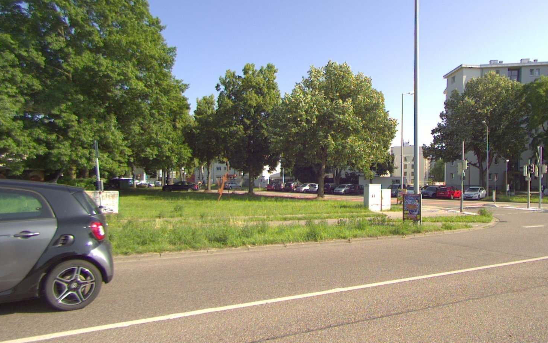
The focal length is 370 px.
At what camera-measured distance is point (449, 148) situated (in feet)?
172

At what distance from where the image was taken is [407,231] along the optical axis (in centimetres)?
1119

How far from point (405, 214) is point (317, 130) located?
1624cm

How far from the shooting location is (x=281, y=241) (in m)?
9.31

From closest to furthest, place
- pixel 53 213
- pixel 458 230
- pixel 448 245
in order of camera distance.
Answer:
1. pixel 53 213
2. pixel 448 245
3. pixel 458 230

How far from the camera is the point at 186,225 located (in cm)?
1029

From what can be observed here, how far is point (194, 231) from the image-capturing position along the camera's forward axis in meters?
8.82

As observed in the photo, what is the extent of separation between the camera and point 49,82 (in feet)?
112

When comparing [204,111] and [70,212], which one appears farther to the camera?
[204,111]

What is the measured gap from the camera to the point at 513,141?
5581cm

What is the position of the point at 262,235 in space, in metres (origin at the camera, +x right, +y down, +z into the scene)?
(-0.28, 1.56, 9.44)

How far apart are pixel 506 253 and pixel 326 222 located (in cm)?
652

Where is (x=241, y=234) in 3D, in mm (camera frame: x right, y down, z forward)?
(-844, 1577, 9738)

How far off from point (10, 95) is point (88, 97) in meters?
5.46

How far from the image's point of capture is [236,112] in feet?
125

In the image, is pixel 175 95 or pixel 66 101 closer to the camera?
pixel 66 101

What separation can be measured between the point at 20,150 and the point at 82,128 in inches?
187

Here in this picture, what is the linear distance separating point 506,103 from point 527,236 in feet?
150

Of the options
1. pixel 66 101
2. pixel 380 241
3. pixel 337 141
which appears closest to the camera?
pixel 380 241

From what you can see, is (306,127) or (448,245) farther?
(306,127)

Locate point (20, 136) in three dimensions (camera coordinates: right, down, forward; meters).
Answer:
(-18.73, -2.46, 29.32)

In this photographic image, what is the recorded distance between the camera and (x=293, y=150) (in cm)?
3590

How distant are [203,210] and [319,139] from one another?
12.5m
